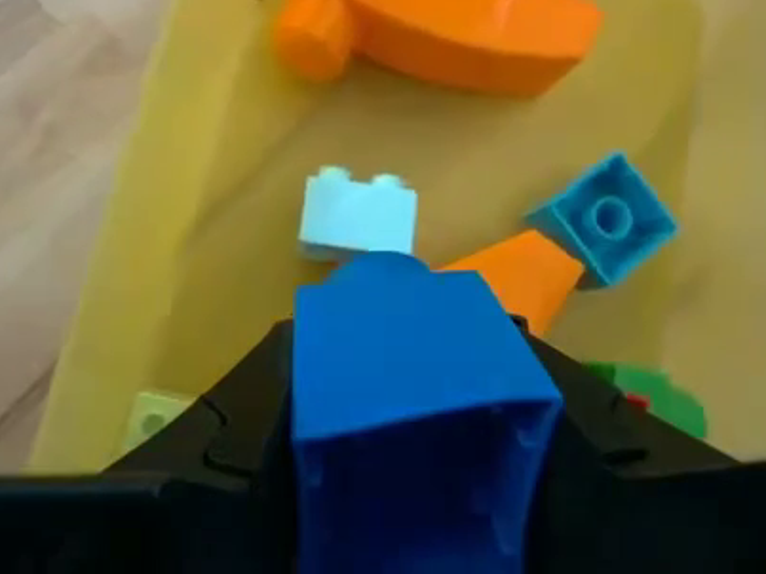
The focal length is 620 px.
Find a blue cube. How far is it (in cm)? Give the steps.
Pixel: (358, 213)
Endpoints: (303, 212), (415, 212)
Span in pixels = 415 - 303 = 112 px
Real span ≈ 3.3 cm
Distance from the camera = focal length * real span / span in pixels = 620 * 3.3 / 112 = 18.3 cm
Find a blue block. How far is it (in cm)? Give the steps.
Pixel: (609, 221)
Endpoints: (572, 185), (639, 263)
Span in pixels = sqrt((639 - 572)^2 + (263 - 185)^2) = 103 px
Real span ≈ 3.2 cm
Distance from the camera = focal length * real span / span in pixels = 620 * 3.2 / 103 = 19.3 cm
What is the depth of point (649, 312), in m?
0.217
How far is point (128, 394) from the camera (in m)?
0.197
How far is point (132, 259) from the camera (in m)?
0.204
